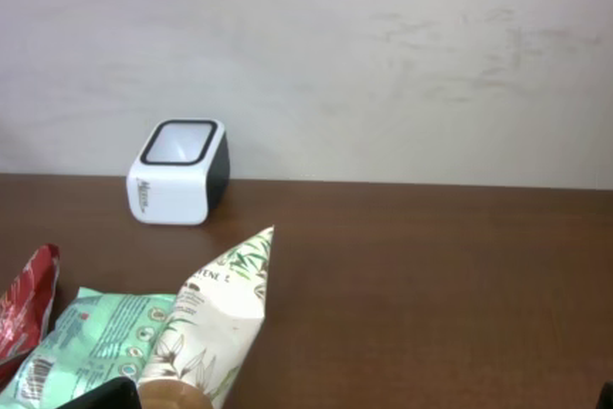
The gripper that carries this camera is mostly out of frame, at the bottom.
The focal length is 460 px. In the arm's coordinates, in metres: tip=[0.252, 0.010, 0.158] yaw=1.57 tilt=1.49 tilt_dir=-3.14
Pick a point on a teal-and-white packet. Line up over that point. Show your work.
Teal-and-white packet: at (95, 348)
Where the gripper would land: below the picture
Error right in the picture ≈ -0.177 m
Error up in the picture ≈ 0.157 m
Picture right, in the arm's axes = (cos(yaw), sin(yaw)) = (cos(1.57), sin(1.57)) = (0.001, 1.000)
Picture up, in the arm's axes = (-sin(yaw), cos(yaw)) = (-1.000, 0.001)
Move = error right × picture right + error up × picture up = -0.177 × (0.001, 1.000) + 0.157 × (-1.000, 0.001) = (-0.157, -0.177) m
New position = tip + move = (0.252, 0.010) + (-0.157, -0.177) = (0.095, -0.167) m
Distance to move = √((-0.157)² + (-0.177)²) = 0.237 m
Lined up already (within 0.02 m)? 0.237 ≥ 0.02, so no
